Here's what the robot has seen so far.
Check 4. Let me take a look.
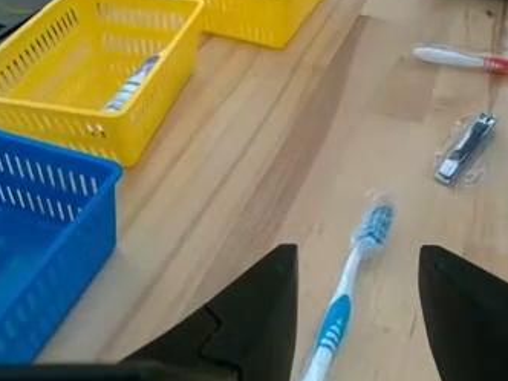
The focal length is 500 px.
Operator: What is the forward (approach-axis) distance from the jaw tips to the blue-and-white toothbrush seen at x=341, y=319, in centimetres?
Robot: Approximately 11.9 cm.
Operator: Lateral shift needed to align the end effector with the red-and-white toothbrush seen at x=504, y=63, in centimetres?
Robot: Estimate: 15.2 cm right.
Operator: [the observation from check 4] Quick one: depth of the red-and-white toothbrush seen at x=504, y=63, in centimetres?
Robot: I'd say 43.1 cm.
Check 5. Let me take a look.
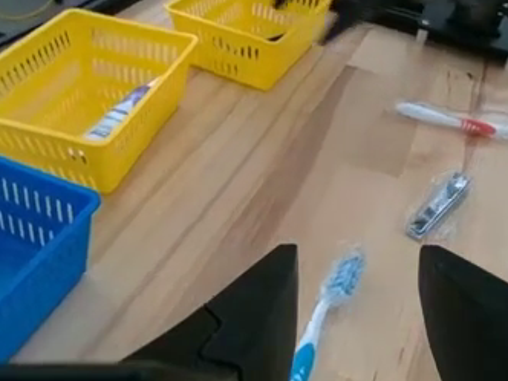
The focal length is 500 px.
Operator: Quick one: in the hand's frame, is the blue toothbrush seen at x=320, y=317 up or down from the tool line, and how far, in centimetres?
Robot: Around 11.4 cm down, I think.
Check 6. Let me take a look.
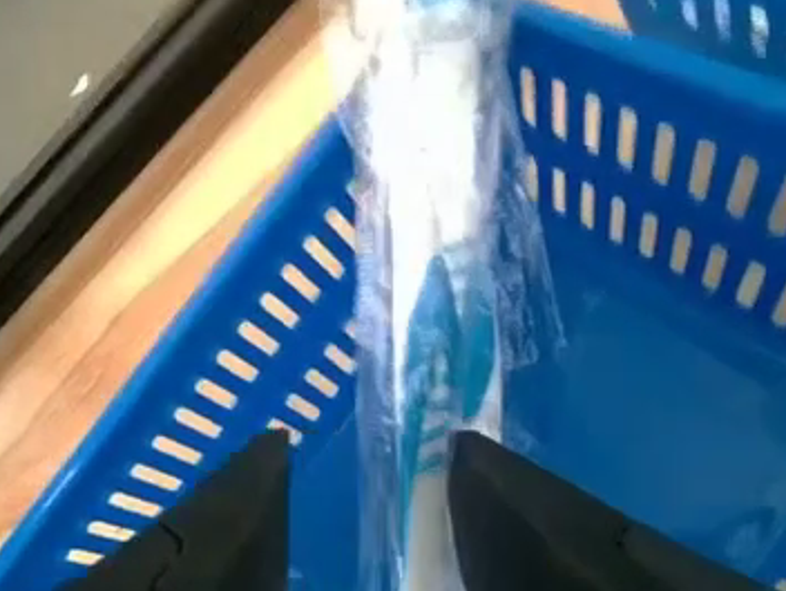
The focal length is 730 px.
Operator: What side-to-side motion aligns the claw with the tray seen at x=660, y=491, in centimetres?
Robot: About 5.9 cm right, I think.
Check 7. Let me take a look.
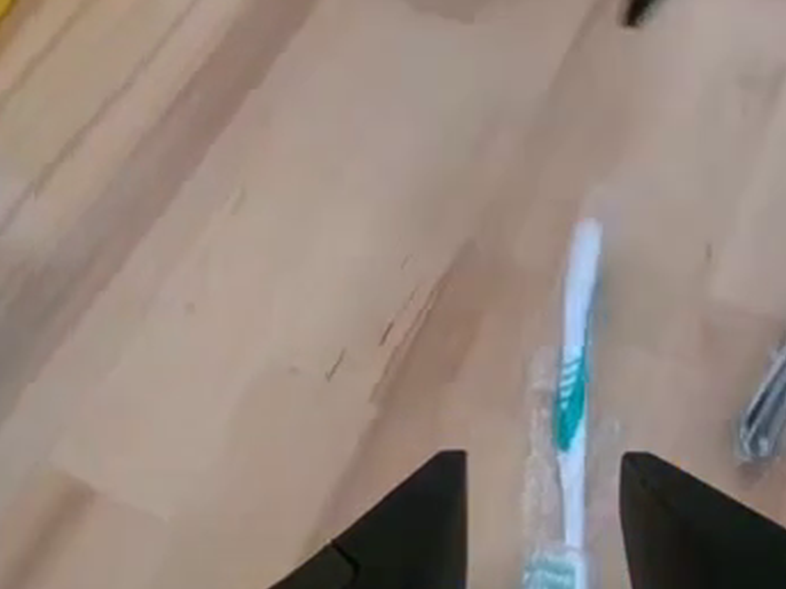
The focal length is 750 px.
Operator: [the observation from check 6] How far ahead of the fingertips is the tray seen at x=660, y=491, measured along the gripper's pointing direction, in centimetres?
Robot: Approx. 2.6 cm.
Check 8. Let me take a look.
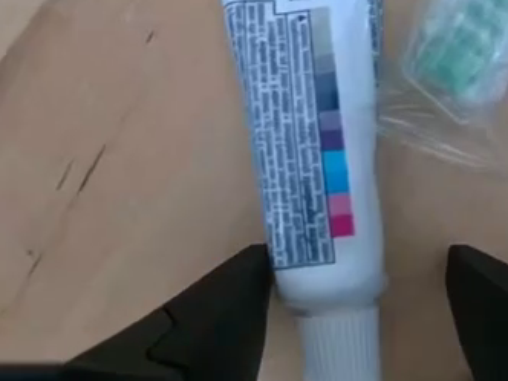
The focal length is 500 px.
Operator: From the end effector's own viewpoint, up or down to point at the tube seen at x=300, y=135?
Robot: Up in the wrist-cam view.
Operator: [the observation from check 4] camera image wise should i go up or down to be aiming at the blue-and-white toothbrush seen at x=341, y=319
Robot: Camera frame says down.
